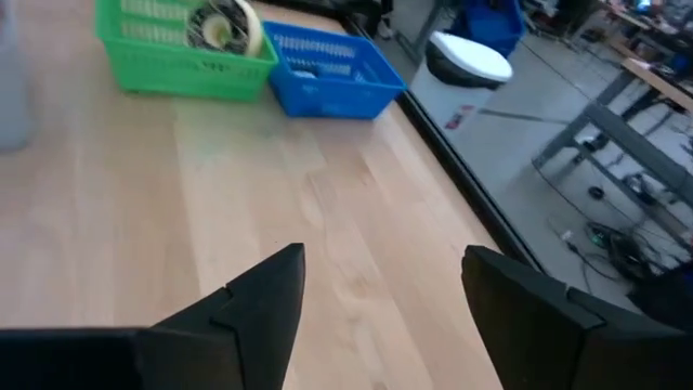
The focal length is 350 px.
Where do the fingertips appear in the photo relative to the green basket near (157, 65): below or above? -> below
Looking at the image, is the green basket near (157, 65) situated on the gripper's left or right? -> left
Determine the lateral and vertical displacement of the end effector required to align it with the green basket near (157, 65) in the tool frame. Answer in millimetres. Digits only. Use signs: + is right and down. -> [-180, -57]
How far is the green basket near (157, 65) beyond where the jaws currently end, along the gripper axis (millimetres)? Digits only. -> 232
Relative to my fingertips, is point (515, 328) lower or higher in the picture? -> lower
